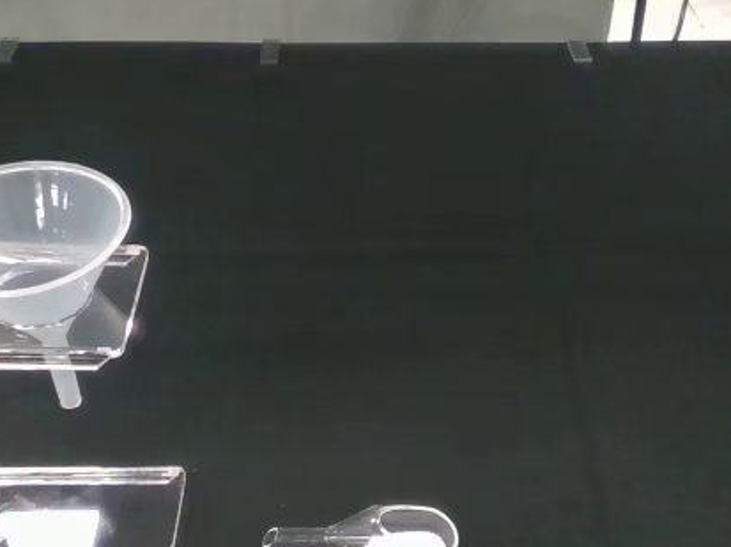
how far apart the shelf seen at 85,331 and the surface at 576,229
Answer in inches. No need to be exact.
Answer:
18in
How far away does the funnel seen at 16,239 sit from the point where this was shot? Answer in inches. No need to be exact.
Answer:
19in
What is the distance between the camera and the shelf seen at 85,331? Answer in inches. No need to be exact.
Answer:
18in
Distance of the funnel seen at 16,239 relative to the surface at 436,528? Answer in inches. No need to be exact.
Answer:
11in
